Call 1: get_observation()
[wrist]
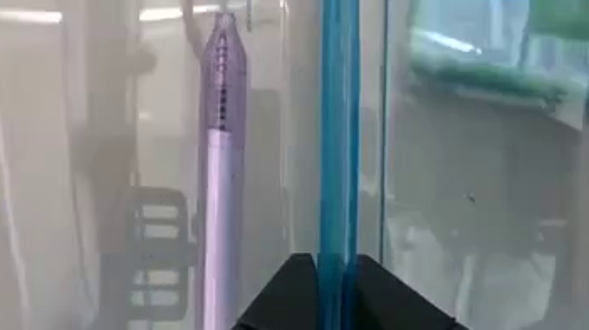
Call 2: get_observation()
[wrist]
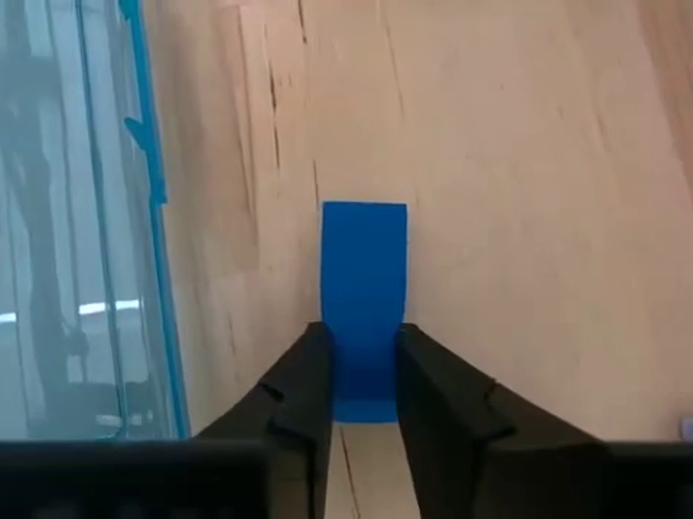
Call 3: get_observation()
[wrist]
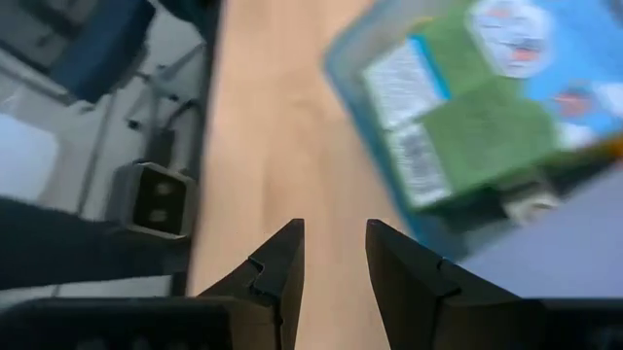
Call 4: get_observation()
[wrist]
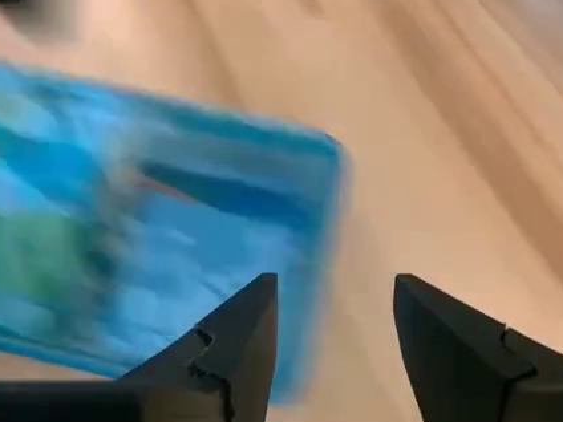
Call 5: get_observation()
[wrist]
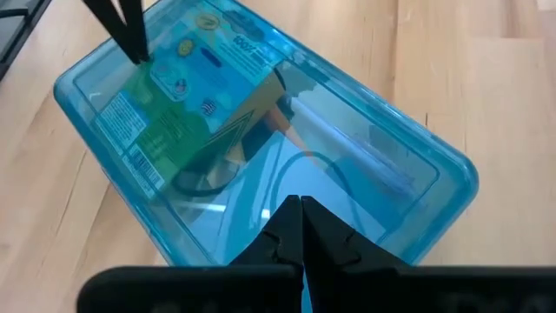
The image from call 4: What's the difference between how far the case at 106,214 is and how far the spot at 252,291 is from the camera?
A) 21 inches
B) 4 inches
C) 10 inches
B
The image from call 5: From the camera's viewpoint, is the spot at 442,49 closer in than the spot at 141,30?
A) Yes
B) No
B
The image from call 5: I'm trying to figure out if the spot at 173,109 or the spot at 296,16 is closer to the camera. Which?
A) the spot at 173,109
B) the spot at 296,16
A
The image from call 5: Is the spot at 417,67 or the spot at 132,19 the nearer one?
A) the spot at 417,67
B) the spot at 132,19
B
